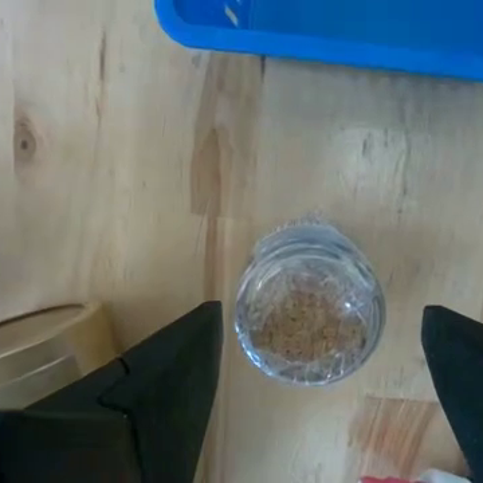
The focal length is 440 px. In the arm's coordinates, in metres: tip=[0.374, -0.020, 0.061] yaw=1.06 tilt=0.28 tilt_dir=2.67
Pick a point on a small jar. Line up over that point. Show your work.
Small jar: at (310, 305)
Spot straight below the gripper: (324, 321)
Offset right in the image ≈ -0.005 m
Offset up in the image ≈ 0.009 m
Image right, in the arm's axes = (cos(yaw), sin(yaw)) = (cos(1.06), sin(1.06)) = (0.489, 0.872)
Image up, in the arm's axes = (-sin(yaw), cos(yaw)) = (-0.872, 0.489)
Move = offset right × image right + offset up × image up = -0.005 × (0.489, 0.872) + 0.009 × (-0.872, 0.489) = (-0.010, 0.000) m
Goal = tip + move = (0.374, -0.020) + (-0.010, 0.000) = (0.364, -0.020) m
Length of the move = √((-0.010)² + 0.000²) = 0.010 m
Already lined up (within 0.02 m)? 0.010 < 0.02, so yes
